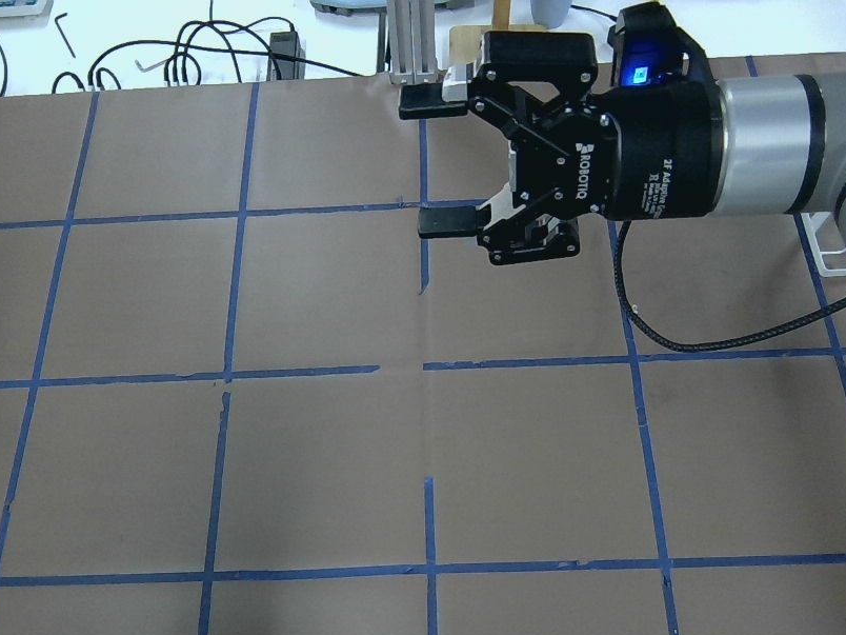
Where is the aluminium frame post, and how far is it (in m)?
(411, 23), 0.973 m
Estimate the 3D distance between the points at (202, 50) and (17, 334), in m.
0.585
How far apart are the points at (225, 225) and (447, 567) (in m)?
0.537
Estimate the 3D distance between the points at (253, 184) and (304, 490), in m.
0.442
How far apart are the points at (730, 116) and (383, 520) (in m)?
0.550
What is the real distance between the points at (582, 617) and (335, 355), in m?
0.411
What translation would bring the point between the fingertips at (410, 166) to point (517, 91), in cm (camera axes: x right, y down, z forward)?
5.8, -3.1, -3.8
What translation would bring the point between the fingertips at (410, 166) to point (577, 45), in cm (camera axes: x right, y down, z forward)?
8.5, -4.3, -6.5
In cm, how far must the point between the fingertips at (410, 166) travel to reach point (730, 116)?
17.7
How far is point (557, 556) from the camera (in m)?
0.785
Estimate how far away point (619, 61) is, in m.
0.460
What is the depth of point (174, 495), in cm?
83.4
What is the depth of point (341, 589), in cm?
77.9
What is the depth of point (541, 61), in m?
0.367
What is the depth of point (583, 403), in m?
0.859
